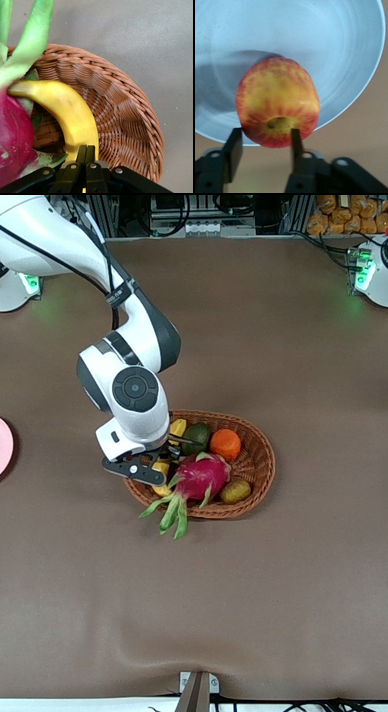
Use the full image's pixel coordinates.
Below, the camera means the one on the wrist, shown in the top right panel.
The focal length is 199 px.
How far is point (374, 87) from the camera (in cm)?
26.3
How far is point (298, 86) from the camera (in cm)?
15.0
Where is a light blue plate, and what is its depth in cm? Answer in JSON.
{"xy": [267, 4], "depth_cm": 15.5}
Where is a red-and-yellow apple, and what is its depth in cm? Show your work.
Pixel: (277, 103)
Endpoints: (239, 117), (315, 87)
Size in pixels = sqrt((315 - 239)^2 + (117 - 87)^2) = 82 px
True size ≈ 6.5 cm
Distance = focal length * true size / size in pixels = 199 * 6.5 / 82 = 15.8 cm
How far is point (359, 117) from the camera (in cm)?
29.5
